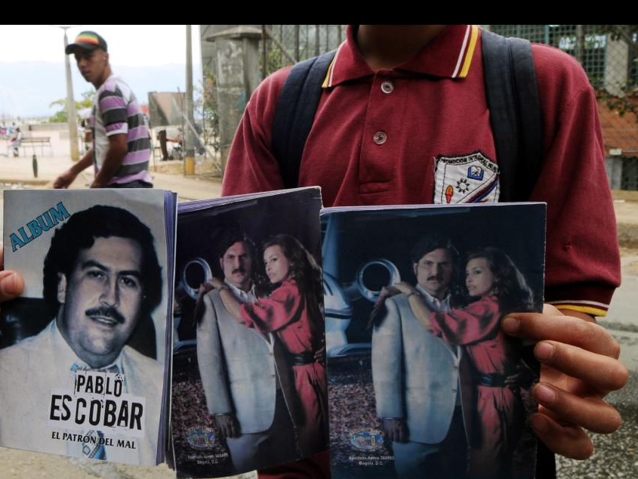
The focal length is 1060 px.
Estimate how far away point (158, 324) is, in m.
0.843
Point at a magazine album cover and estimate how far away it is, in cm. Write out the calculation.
Location: (87, 325)
Edges: (78, 456), (94, 191)
Apparent size = √((94 - 78)² + (456 - 191)²) = 265 px
Actual size ≈ 21.3 cm
Distance from the camera = focal length × actual size / apparent size = 1060 × 21.3 / 265 = 85.2 cm
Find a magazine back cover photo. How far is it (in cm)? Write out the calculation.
Location: (249, 335)
Edges: (240, 471), (258, 195)
Apparent size = √((258 - 240)² + (471 - 195)²) = 277 px
Actual size ≈ 22.2 cm
Distance from the camera = focal length × actual size / apparent size = 1060 × 22.2 / 277 = 85.0 cm
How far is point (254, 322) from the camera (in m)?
0.849
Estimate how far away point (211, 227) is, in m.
0.837
